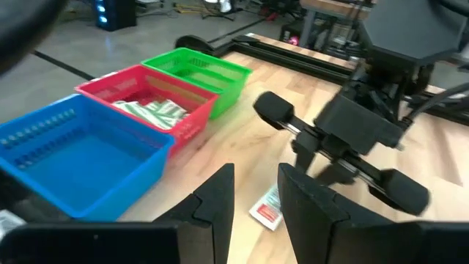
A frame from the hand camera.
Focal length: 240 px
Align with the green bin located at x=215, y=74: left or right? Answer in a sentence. From the hand's current position, the green bin located at x=215, y=74 is to the left.
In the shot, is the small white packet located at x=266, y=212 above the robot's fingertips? No.
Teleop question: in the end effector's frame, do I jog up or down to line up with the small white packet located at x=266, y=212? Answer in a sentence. To aim directly at the small white packet located at x=266, y=212, the end effector must shift, in its own frame, down.
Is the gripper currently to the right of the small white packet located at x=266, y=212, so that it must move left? no
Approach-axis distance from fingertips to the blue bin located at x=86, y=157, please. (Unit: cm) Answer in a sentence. To be level with the blue bin located at x=86, y=157, the gripper must still advance 15.8 centimetres.
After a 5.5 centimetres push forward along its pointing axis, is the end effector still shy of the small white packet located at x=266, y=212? yes
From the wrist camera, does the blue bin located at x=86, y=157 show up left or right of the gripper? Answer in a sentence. Relative to the end effector, the blue bin located at x=86, y=157 falls on the left.
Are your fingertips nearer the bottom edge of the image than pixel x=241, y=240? No.
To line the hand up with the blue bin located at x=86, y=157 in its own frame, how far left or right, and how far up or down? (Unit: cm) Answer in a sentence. The alignment correction needed for the blue bin located at x=86, y=157 in gripper coordinates is 18.9 centimetres to the left and 6.6 centimetres down.
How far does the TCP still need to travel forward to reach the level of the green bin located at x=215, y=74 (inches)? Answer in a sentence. The gripper's remaining advance to be level with the green bin located at x=215, y=74 is 14.2 inches.
